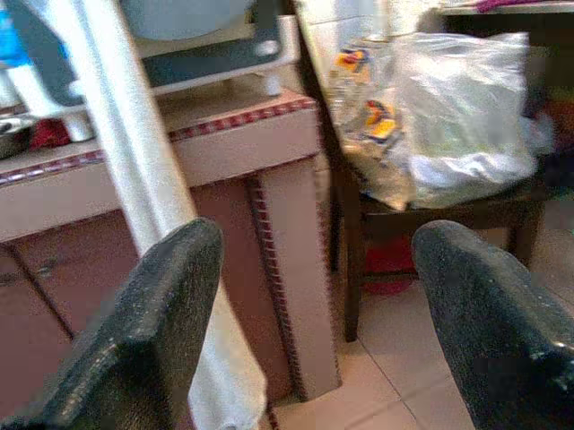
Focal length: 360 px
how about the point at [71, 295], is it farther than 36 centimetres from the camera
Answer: Yes
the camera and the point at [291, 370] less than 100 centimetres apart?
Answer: Yes
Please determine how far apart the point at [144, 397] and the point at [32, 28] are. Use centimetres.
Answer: ~44.6 centimetres
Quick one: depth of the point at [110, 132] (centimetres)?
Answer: ~38.4 centimetres
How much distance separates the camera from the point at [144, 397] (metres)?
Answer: ~0.061 metres
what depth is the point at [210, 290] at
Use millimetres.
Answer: ~91 millimetres
